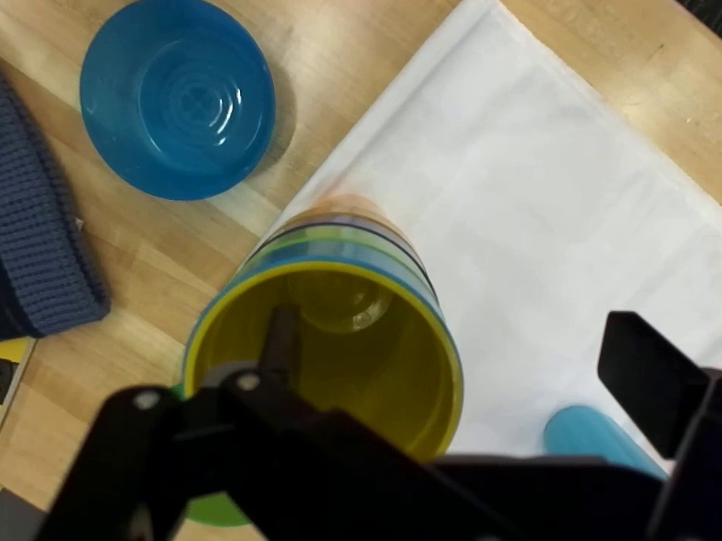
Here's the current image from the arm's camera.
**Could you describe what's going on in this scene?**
A black gripper is reaching over a stack of colourful nested cups, with a yellow interior facing the camera. Around it on a light wooden surface are a blue bowl, a white cloth and a dark-blue knitted item, with a light-blue object partly hidden at the lower right.

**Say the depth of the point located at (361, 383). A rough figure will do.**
26 cm

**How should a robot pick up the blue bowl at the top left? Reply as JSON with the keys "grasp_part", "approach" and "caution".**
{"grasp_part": "rim", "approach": "from above, with one finger inside the bowl and one outside", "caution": "grip gently and keep it level so it doesn't tip or slip"}

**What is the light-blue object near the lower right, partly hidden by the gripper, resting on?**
The white cloth

